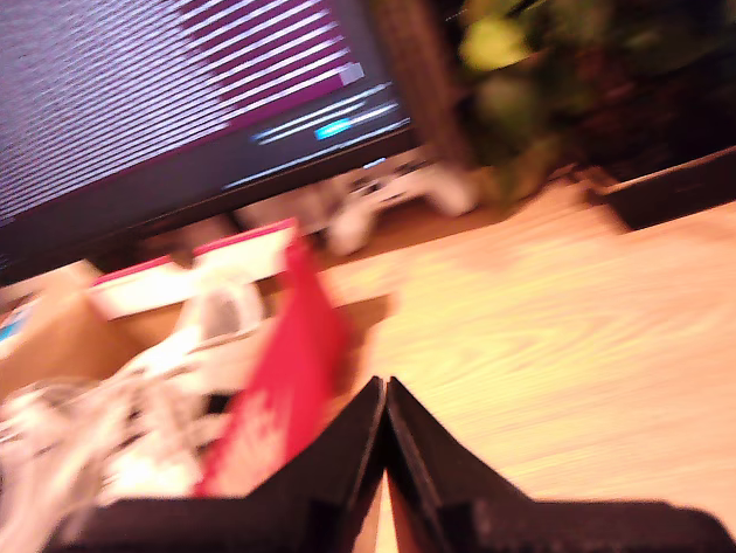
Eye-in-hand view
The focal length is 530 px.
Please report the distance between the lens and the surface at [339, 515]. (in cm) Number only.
7.2

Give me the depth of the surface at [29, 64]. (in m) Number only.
0.478

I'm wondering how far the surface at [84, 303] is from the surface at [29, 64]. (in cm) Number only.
22.3

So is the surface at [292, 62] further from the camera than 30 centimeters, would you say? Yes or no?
yes

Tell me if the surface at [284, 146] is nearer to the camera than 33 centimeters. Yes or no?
no

